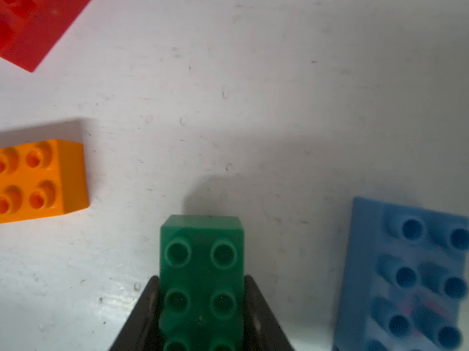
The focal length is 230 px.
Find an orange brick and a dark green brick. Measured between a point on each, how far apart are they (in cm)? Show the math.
Orange brick: at (23, 182), depth: about 9.9 cm
Dark green brick: at (201, 241), depth: about 8.3 cm
Gap across the image: about 8.0 cm
Depth gap = 9.9 - 8.3 = 1.6 cm
Straight-line distance = sqrt(gap across the image^2 + depth gap^2) = sqrt(8.0^2 + 1.6^2) = 8.2 cm
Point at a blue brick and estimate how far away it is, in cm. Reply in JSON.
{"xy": [404, 290], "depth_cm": 8.6}
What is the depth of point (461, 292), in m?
0.081
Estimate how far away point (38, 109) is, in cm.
12.0
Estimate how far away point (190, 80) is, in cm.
11.4
